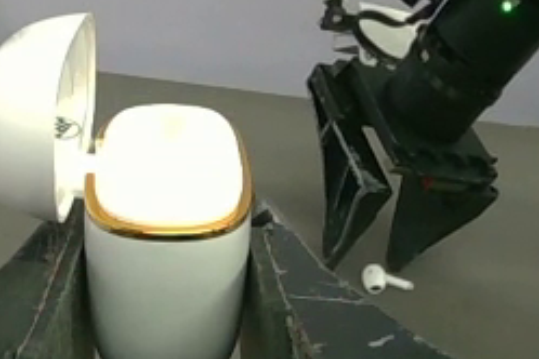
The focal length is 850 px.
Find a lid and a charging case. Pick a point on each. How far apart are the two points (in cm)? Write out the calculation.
Lid: at (29, 117), depth ~ 12.3 cm
Charging case: at (163, 182), depth ~ 11.6 cm
Offset across the image ~ 2.1 cm
Depth offset = 12.3 - 11.6 = 0.7 cm
Distance = sqrt(offset across the image**2 + depth offset**2) = sqrt(2.1**2 + 0.7**2) = 2.2 cm
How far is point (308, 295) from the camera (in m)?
0.10
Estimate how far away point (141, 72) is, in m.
0.95
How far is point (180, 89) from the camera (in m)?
0.86
